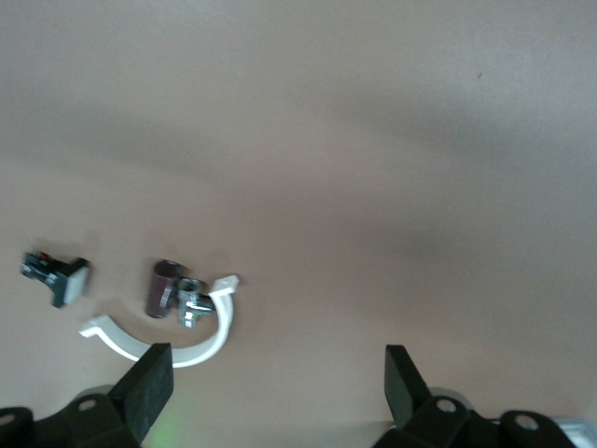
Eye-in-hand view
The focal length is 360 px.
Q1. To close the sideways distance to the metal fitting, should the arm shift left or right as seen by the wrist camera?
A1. left

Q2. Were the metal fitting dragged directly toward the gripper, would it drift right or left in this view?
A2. right

